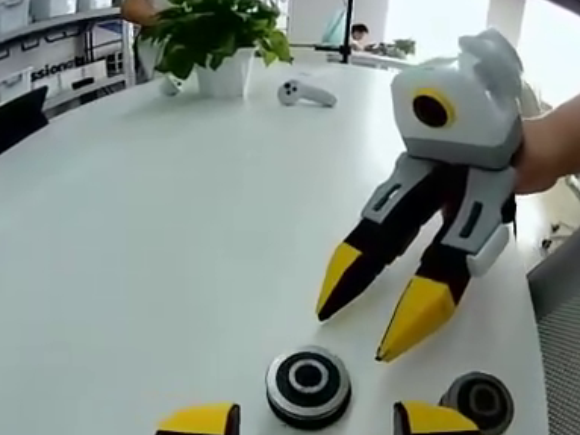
Operator: distance from camera to pixel (70,202)? Use a full sentence.
Robot: The depth of pixel (70,202) is 12.9 inches.
Operator: Roughly how much farther back than pixel (121,429) is pixel (288,125)? Use a full sentence.
Robot: Seen from the camera, pixel (288,125) lies further off than pixel (121,429) by about 16.8 inches.
Operator: How far apart, point to point, are pixel (509,18) and pixel (338,269)? Use a full sentence.
Robot: A straight line from pixel (509,18) to pixel (338,269) would be 221.9 inches long.
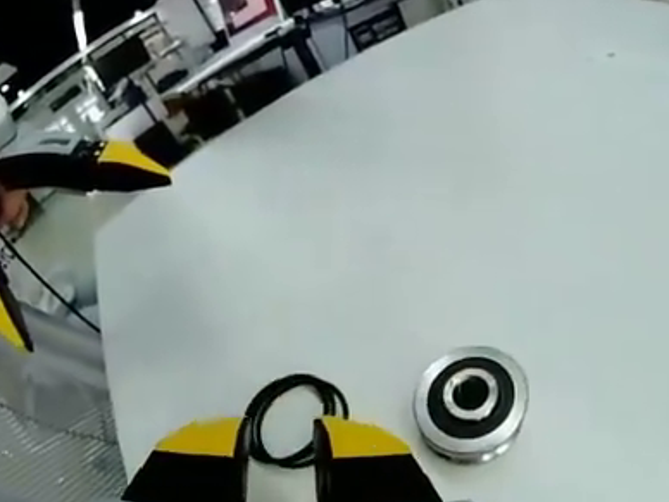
Operator: distance from camera to pixel (166,128)? Use a full sentence.
Robot: The depth of pixel (166,128) is 128.7 inches.
Operator: Roughly how much farther back than pixel (202,402) is pixel (218,316)? Use a full sentence.
Robot: Seen from the camera, pixel (218,316) lies further off than pixel (202,402) by about 1.9 inches.
Operator: How far apart, point to point, are pixel (433,280) and pixel (475,383)? Use a full sentence.
Robot: A straight line from pixel (433,280) to pixel (475,383) would be 2.9 inches long.
